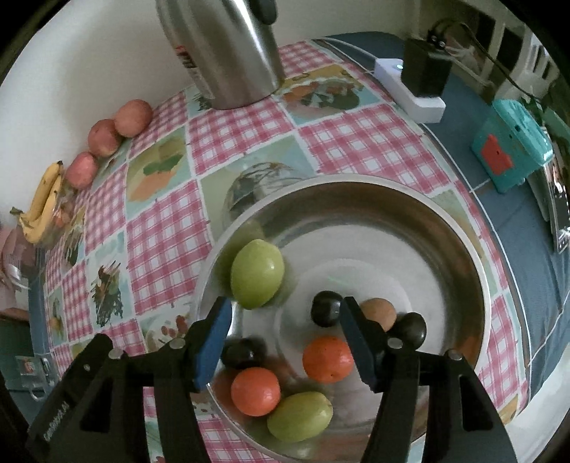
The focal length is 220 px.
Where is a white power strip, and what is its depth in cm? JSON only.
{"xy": [409, 89], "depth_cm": 17.3}
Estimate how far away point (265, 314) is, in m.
0.17
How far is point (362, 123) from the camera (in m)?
0.20
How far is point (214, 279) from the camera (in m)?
0.16
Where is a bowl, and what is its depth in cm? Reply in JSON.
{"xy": [356, 213], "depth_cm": 17.1}
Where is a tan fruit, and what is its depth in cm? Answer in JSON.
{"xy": [377, 313], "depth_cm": 13.7}
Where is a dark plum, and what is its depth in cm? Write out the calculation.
Position in the image: (326, 308)
Endpoints: (321, 327), (330, 290)
Size in pixels = sqrt((330 - 321)^2 + (327 - 290)^2) = 38 px
True size ≈ 2.7 cm
Distance from the camera = focal length * true size / size in pixels = 220 * 2.7 / 38 = 15.6 cm
